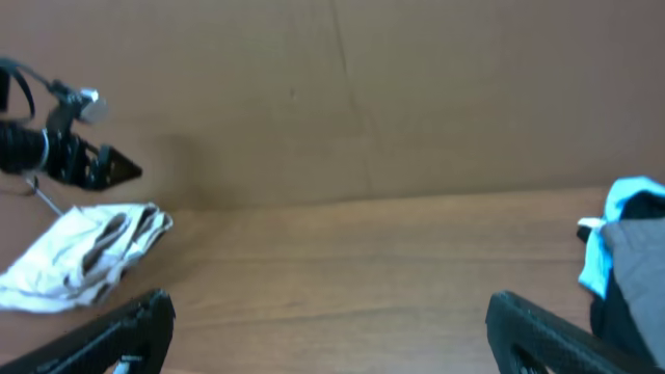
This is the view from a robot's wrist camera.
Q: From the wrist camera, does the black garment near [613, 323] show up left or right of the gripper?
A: Right.
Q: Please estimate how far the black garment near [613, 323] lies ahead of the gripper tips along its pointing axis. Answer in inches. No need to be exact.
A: 8 in.
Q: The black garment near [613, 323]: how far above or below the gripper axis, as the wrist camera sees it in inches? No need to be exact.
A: Down: 9 in.
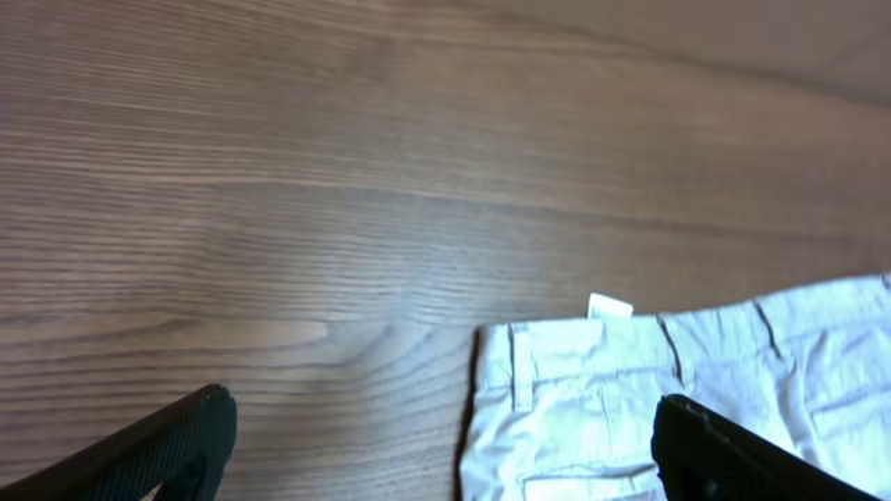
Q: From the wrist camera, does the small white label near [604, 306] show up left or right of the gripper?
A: Right.
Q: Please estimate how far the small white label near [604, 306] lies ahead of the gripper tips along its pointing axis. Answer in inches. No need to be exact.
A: 8 in.
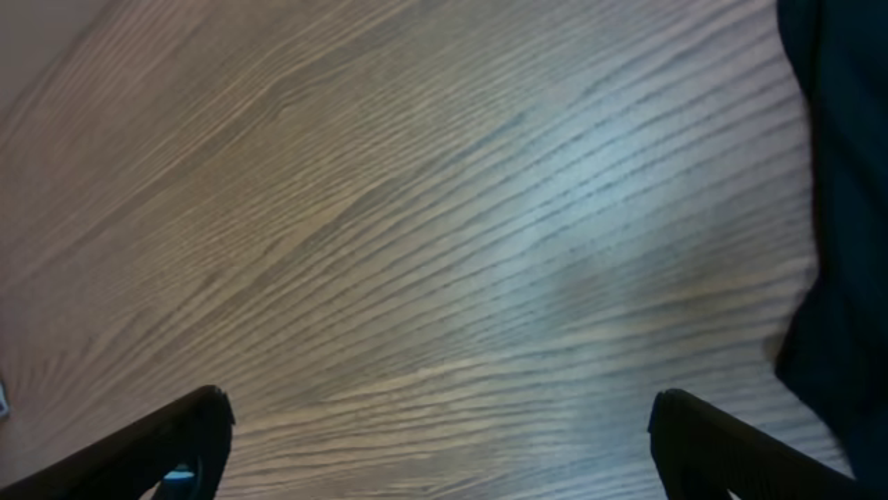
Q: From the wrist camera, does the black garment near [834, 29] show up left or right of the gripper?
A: Right.
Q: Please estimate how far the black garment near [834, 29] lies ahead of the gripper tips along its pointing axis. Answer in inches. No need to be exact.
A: 5 in.
